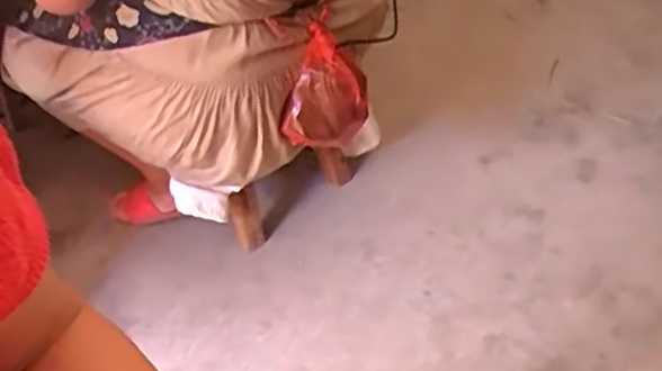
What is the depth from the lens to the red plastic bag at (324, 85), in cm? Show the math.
Edges: (325, 28), (291, 144)
True size parallel to the image plane ≈ 19.4 cm
Apparent size = √((325 - 291)² + (144 - 28)²) = 121 px
Focal length ≈ 690 px
Distance from the camera = focal length × true size / apparent size = 690 × 19.4 / 121 = 110.6 cm
